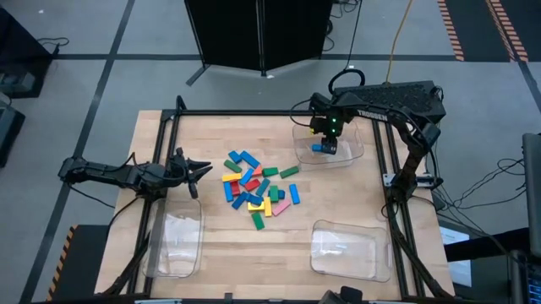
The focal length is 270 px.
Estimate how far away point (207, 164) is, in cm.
93.6
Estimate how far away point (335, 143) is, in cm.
96.0
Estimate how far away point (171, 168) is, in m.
0.872
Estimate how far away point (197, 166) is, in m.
0.930
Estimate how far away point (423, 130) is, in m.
0.703
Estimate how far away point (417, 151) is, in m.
0.714
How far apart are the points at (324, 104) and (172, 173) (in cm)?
54.3
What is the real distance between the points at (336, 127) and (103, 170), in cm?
77.0
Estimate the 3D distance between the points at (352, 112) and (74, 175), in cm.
90.0
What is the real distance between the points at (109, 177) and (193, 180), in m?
0.258
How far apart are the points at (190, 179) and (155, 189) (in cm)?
11.3
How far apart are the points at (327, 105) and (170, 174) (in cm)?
55.5
